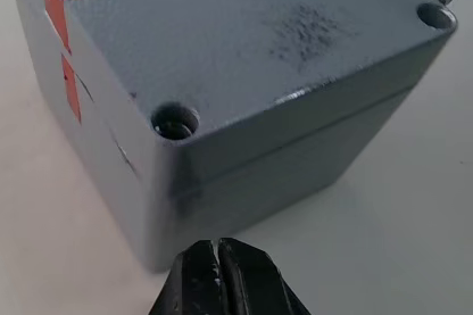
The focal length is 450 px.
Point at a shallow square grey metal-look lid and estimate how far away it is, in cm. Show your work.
Pixel: (222, 31)
Edges: (92, 40), (429, 40)
Size in pixels = 429 - 92 = 337 px
Actual size ≈ 7.0 cm
Depth = focal length × actual size / size in pixels = 450 × 7.0 / 337 = 9.3 cm
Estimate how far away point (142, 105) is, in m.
0.079
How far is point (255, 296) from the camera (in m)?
0.069
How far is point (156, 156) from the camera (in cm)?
8.1
